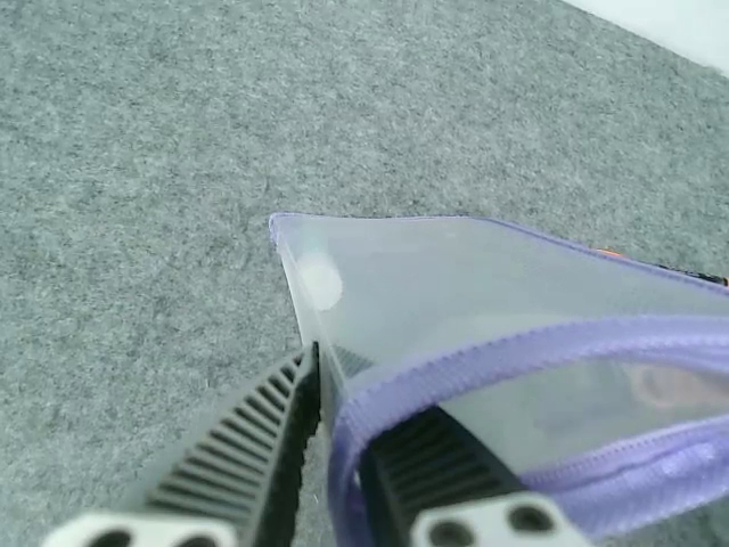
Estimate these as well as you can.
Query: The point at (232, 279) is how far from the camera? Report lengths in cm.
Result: 28 cm
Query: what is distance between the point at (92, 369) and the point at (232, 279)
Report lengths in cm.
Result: 8 cm
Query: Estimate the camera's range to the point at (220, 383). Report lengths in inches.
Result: 10 in
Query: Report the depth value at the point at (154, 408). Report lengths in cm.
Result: 25 cm
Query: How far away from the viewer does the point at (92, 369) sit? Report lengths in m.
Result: 0.25 m
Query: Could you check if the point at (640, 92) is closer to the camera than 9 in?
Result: no
